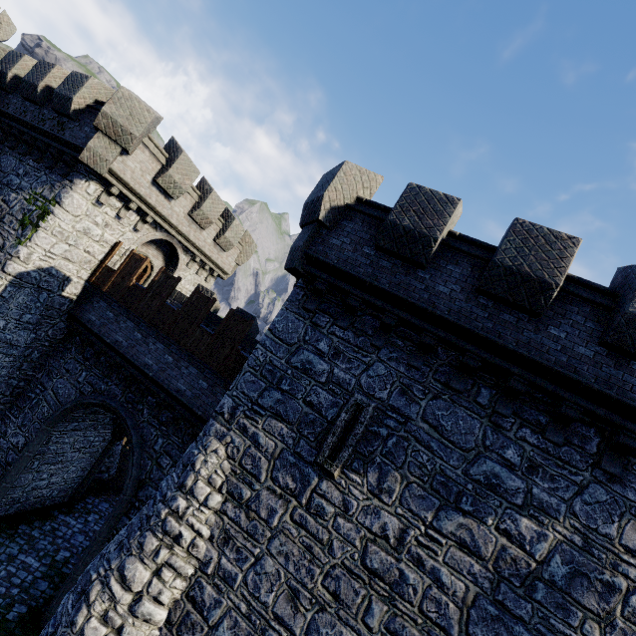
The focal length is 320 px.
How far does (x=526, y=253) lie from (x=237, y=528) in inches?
348

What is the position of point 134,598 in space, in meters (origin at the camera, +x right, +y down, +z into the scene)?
(-4.05, 6.18, 7.03)

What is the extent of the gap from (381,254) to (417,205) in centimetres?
141

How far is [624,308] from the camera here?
6115 mm

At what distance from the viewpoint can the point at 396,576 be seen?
6404 mm

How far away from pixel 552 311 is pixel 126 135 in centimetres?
1503

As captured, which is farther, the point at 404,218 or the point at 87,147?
the point at 87,147

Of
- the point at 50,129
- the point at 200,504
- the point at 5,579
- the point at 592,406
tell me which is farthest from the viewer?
the point at 50,129

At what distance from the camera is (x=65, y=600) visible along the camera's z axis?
7512 mm

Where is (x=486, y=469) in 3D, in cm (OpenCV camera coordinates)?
(351, 313, 662)

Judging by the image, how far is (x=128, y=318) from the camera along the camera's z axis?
1330 cm

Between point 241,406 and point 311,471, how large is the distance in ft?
7.72

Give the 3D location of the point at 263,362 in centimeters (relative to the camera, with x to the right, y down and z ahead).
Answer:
(-143, 117, 841)

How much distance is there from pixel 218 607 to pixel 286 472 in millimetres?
3082

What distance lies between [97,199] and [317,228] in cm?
1022

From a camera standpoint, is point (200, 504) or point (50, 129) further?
point (50, 129)

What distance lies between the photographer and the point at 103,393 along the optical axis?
13043 millimetres

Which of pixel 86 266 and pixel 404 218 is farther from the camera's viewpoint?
pixel 86 266

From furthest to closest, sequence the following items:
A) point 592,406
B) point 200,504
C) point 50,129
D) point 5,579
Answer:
1. point 50,129
2. point 5,579
3. point 200,504
4. point 592,406

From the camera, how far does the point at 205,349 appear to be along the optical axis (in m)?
11.7

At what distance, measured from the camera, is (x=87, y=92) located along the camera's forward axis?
12617 millimetres

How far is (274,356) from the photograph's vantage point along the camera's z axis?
8.39 meters

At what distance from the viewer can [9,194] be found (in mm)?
13026
